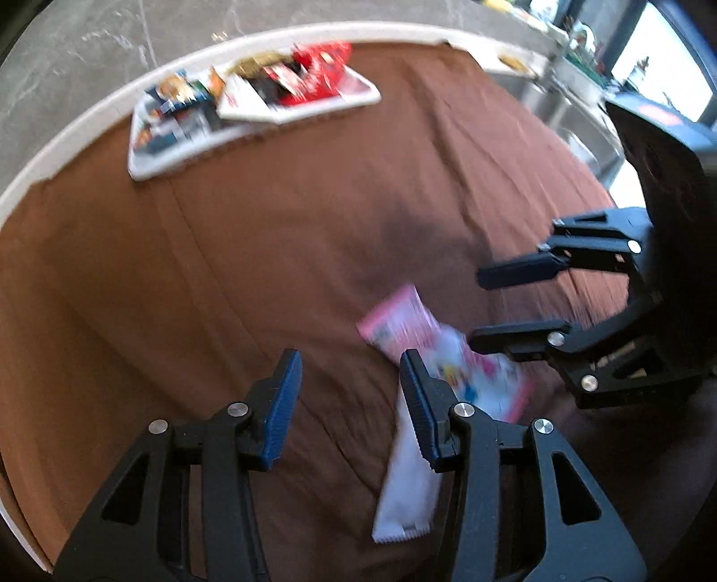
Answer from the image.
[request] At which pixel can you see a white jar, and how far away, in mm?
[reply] not in frame
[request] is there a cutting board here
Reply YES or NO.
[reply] NO
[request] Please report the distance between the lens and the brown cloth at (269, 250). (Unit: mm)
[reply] about 210 mm
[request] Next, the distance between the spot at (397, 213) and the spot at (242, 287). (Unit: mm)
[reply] about 147 mm
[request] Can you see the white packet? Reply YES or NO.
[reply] YES
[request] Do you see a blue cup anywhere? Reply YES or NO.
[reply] NO
